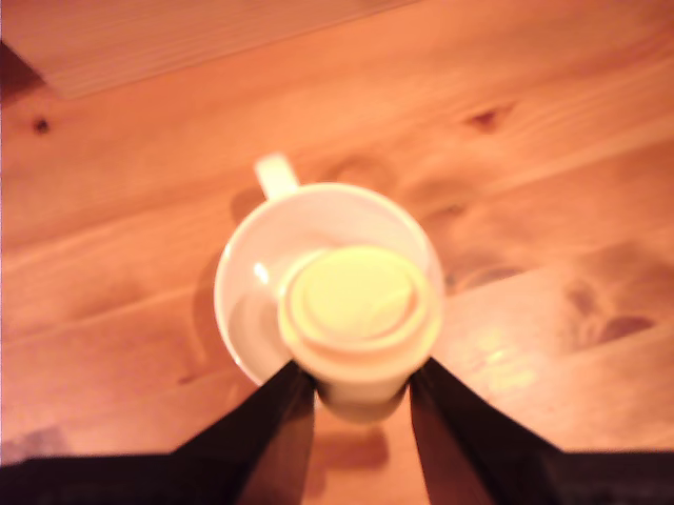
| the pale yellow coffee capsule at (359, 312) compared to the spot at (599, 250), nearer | pale yellow coffee capsule at (359, 312) |
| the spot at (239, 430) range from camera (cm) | 8.5 |
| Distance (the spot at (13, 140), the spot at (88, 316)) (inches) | 4.6 |
